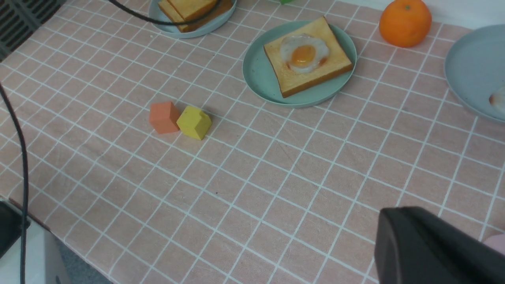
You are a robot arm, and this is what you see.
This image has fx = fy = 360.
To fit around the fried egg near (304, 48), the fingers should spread 2.9 inches.
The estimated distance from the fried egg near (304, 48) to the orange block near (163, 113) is 9.6 inches.
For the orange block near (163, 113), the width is 1.8 inches.
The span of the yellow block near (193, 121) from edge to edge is 1.8 inches.
